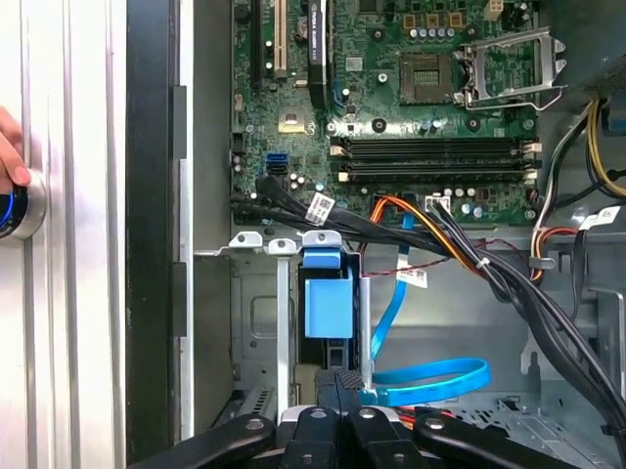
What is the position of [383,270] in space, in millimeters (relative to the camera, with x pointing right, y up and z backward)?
(60, -26, -321)

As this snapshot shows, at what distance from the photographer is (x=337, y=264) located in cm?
17.0

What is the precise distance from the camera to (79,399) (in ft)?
1.121

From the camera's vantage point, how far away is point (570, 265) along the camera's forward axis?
252 millimetres

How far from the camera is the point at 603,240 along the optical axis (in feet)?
0.736

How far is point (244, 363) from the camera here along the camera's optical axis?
328 mm

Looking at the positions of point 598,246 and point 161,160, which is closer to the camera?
point 161,160

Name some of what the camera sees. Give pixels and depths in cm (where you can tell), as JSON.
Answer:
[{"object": "blue-ringed button", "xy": [15, 208], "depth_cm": 32.2}, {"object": "metal drive cage", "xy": [284, 322], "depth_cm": 17.6}, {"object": "disk", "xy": [329, 304], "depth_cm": 17.2}, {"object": "blue flat cable", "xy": [430, 391]}]

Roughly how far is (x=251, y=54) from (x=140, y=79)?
0.580 ft

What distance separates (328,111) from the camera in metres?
0.313

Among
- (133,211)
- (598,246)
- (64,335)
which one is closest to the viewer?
(133,211)

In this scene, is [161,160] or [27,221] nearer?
[161,160]

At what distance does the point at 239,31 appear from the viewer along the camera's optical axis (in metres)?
0.320

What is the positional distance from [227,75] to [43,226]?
8.44 inches

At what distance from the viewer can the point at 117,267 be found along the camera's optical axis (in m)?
0.341

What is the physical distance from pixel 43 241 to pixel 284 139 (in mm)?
236

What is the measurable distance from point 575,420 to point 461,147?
0.694ft

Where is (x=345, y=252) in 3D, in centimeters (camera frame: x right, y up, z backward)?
(1.6, -0.6, -17.9)
